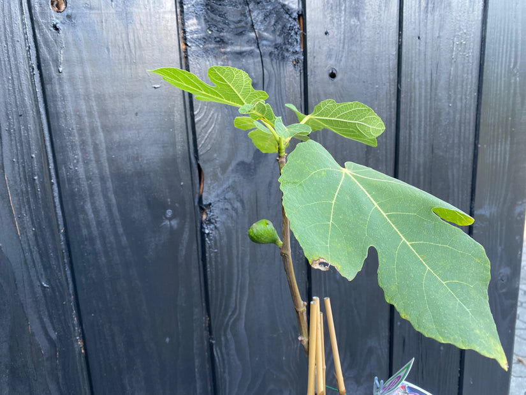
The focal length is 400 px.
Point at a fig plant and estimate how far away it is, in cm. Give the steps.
Pixel: (361, 216)
Edge pixels: (160, 68), (507, 364)
Size in the image = sqrt((507 - 160)^2 + (364 - 68)^2) = 456 px
Actual size: about 40.1 cm
Distance = focal length * actual size / size in the image = 400 * 40.1 / 456 = 35.2 cm
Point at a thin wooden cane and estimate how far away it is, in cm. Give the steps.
Pixel: (322, 348)
Edge pixels: (321, 313), (324, 388)
Size in the image = sqrt((324 - 321)^2 + (388 - 313)^2) = 75 px
Actual size: about 7.6 cm
Distance = focal length * actual size / size in the image = 400 * 7.6 / 75 = 40.5 cm
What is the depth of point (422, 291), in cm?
33.3
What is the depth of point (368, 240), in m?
0.356
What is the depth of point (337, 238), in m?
0.344
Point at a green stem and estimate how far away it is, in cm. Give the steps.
Pixel: (291, 268)
Edge pixels: (279, 140), (308, 354)
Size in the image = sqrt((308 - 279)^2 + (354 - 140)^2) = 216 px
Actual size: about 21.2 cm
Distance = focal length * actual size / size in the image = 400 * 21.2 / 216 = 39.3 cm
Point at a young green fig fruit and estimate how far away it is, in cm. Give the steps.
Pixel: (264, 233)
Edge pixels: (250, 226), (282, 242)
Size in the image = sqrt((282 - 250)^2 + (242 - 226)^2) = 36 px
Actual size: about 3.5 cm
Distance = focal length * actual size / size in the image = 400 * 3.5 / 36 = 38.9 cm
